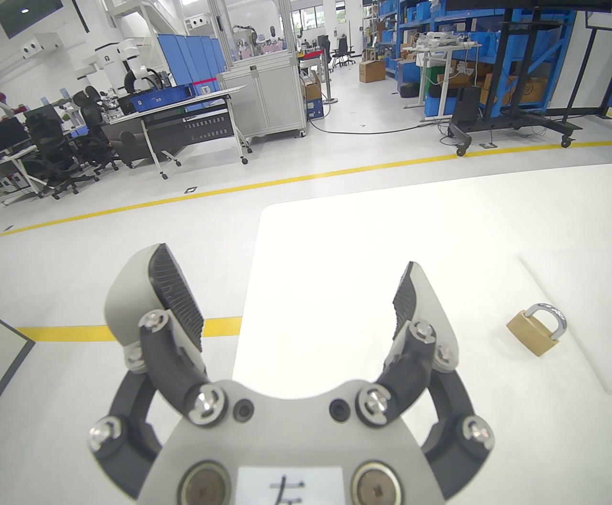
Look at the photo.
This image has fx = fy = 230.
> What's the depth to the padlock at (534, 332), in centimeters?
22.9 centimeters
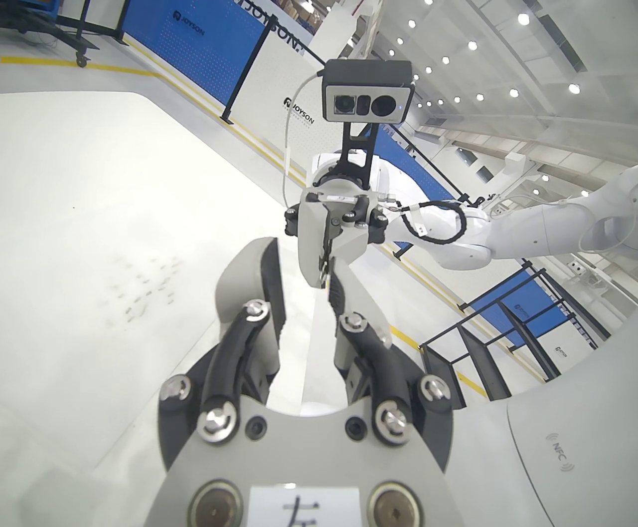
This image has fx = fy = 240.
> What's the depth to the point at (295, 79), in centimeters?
253.0 centimeters
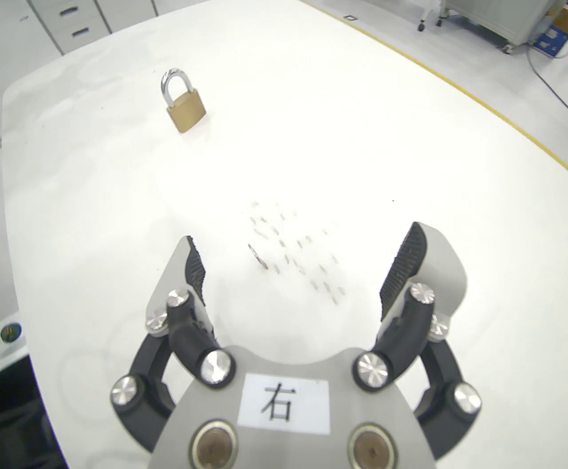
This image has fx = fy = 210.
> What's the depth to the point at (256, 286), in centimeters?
17.6 centimeters
